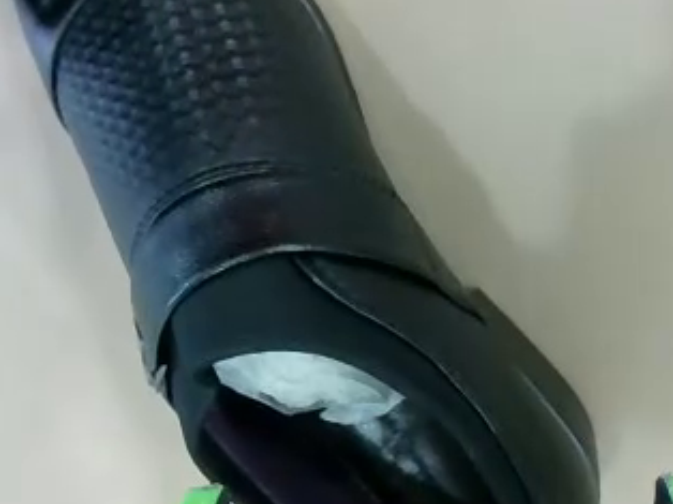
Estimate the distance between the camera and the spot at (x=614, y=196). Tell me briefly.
Depth: 0.216 m.

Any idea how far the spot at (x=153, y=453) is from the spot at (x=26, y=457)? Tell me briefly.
approx 0.078 m

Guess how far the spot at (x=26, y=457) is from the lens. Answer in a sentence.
I'd say 0.339 m.

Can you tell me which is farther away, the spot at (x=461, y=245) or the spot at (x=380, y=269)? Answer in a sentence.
The spot at (x=461, y=245) is farther.

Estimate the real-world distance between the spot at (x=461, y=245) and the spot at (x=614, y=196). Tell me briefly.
Best guess: 0.049 m.

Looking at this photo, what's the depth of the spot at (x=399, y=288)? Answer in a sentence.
The spot at (x=399, y=288) sits about 0.169 m away.

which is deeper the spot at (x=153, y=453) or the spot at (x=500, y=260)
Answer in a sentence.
The spot at (x=153, y=453) is the more distant one.

